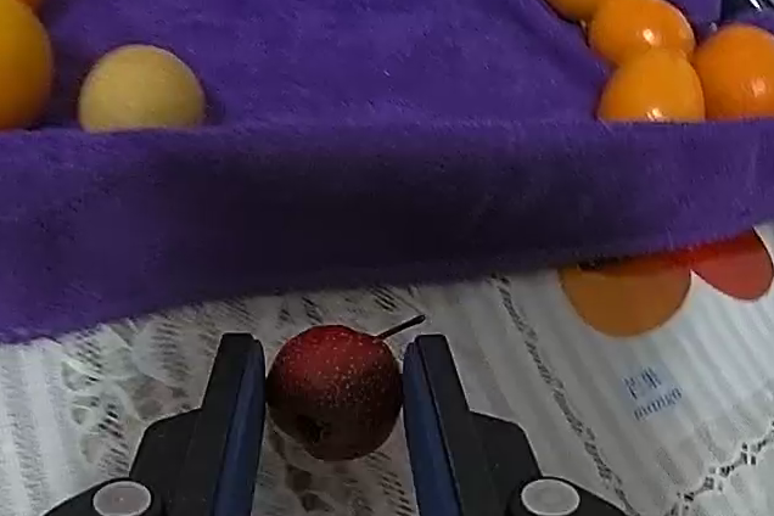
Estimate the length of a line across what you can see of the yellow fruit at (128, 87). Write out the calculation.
Real size ≈ 2.6 cm
Edge pixels: (80, 90), (199, 84)
Apparent size = √((199 - 80)² + (90 - 84)²) = 119 px
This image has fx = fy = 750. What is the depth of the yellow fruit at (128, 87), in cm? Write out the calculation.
Depth = focal length × real size / apparent size = 750 × 2.6 / 119 = 16.4 cm
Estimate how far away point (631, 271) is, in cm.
18.6
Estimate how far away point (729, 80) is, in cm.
20.7
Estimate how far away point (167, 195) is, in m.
0.131
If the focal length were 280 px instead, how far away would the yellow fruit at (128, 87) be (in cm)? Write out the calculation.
Depth = focal length × real size / apparent size = 280 × 2.6 / 119 = 6.1 cm
